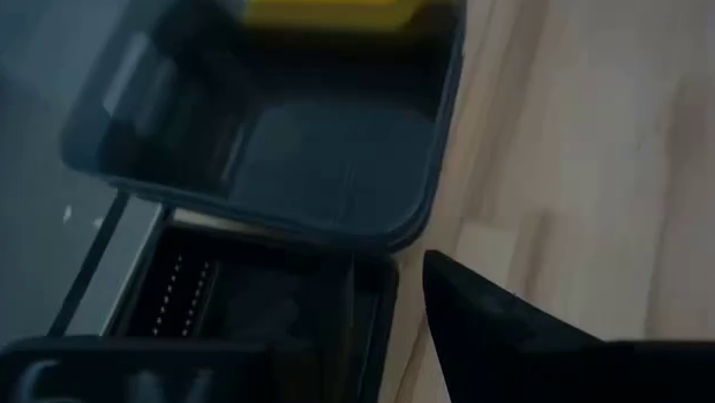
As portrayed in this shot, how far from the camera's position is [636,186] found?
0.905 feet

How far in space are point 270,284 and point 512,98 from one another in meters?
0.254

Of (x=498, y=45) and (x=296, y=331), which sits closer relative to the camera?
(x=296, y=331)

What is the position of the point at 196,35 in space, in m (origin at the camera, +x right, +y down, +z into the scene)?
(-0.115, -0.119, 0.268)

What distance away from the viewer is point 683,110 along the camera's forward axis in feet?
0.933

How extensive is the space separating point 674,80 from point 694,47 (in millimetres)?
34

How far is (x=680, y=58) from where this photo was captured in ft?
0.974

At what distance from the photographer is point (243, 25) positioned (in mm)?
271

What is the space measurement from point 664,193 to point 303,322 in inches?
12.36

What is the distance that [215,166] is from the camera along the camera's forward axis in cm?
31.2

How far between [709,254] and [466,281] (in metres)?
0.276

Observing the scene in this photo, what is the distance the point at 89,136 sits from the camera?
0.755 feet

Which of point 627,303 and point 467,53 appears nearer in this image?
point 627,303

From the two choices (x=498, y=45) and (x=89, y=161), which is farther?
(x=498, y=45)

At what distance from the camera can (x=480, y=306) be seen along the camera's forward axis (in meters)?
0.072

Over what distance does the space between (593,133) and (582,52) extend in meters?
0.077

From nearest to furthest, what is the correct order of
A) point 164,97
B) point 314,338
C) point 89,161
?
point 314,338 → point 89,161 → point 164,97

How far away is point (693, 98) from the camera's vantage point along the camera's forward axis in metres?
0.285

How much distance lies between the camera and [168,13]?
24.4cm

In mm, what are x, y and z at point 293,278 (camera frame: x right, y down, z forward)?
(-49, 59, 286)

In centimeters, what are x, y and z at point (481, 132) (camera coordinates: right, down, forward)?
(10.6, -5.9, 31.8)

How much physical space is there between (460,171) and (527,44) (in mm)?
136

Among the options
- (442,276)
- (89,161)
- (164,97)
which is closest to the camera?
(442,276)
